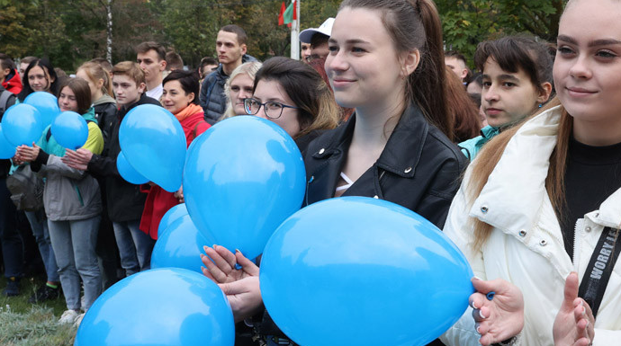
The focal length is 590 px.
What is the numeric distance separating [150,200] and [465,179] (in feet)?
11.4

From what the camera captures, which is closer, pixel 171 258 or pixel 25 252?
pixel 171 258

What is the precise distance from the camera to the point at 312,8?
3387 centimetres

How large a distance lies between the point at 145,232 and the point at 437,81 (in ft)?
10.9

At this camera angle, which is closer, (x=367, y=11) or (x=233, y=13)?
(x=367, y=11)

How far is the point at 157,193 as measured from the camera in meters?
4.77

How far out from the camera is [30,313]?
5153 millimetres

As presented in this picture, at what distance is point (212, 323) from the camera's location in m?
1.80

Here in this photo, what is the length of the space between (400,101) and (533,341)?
39.8 inches

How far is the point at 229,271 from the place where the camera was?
214 centimetres

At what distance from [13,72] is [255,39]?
25.5 m

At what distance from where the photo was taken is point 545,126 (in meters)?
1.80

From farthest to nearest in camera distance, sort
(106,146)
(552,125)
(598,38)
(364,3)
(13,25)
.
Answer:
(13,25)
(106,146)
(364,3)
(552,125)
(598,38)

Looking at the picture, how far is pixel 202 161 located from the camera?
210 centimetres

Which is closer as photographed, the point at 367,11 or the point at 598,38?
the point at 598,38

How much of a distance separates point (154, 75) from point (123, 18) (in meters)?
29.1

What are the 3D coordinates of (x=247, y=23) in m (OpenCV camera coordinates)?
(-3.67, -8.68, 34.34)

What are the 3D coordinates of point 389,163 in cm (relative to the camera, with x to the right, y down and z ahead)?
(28, -3, 205)

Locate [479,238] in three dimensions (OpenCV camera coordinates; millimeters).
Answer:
(507, 197, 1739)

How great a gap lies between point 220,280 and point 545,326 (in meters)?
1.12

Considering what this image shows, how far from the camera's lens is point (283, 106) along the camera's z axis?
2921 mm

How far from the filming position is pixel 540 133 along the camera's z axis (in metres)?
1.80

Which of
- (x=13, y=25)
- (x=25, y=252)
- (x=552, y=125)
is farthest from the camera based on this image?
(x=13, y=25)
